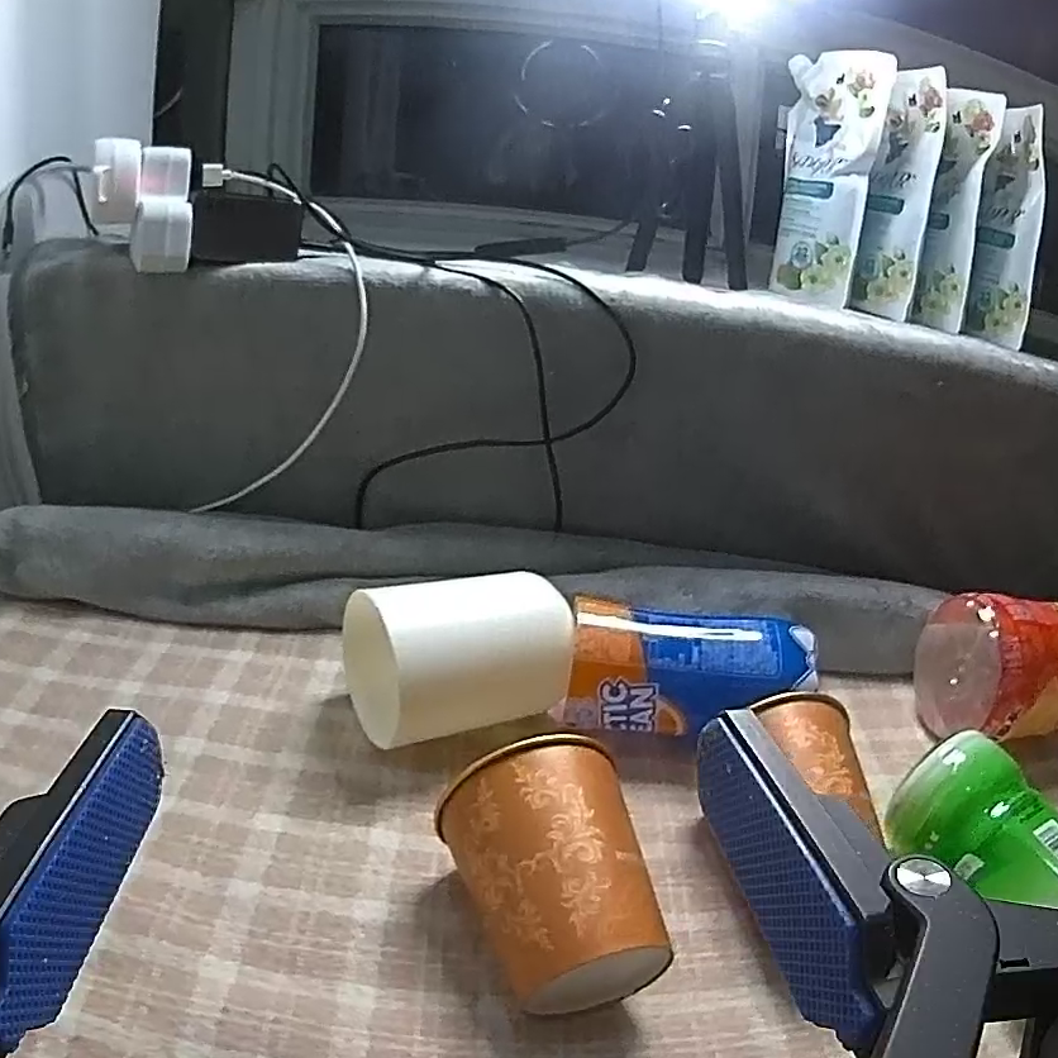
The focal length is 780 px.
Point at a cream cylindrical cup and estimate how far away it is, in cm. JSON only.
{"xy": [441, 657], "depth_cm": 32.1}
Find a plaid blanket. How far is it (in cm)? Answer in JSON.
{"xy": [292, 1011], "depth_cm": 21.6}
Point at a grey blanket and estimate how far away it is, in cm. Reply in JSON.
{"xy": [152, 565], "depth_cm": 42.0}
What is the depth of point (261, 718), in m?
0.360
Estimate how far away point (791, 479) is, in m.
0.427
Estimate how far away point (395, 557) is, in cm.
43.3
